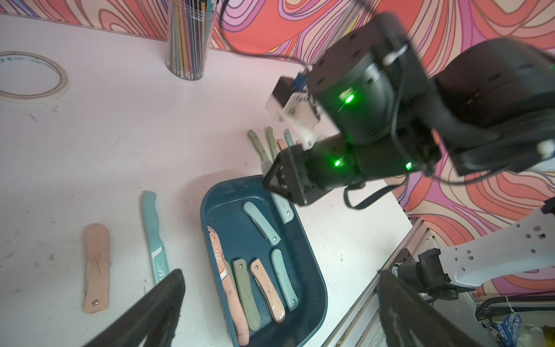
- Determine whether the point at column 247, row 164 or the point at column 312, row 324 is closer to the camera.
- the point at column 312, row 324
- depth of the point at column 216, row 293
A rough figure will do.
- 11 inches
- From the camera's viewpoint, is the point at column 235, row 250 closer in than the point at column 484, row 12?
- yep
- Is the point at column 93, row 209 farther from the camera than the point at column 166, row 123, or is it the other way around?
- the point at column 166, row 123
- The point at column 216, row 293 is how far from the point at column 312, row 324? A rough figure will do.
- 6 inches
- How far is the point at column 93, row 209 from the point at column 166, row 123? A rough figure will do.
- 7 inches
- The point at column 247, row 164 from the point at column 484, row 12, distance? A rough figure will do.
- 27 inches
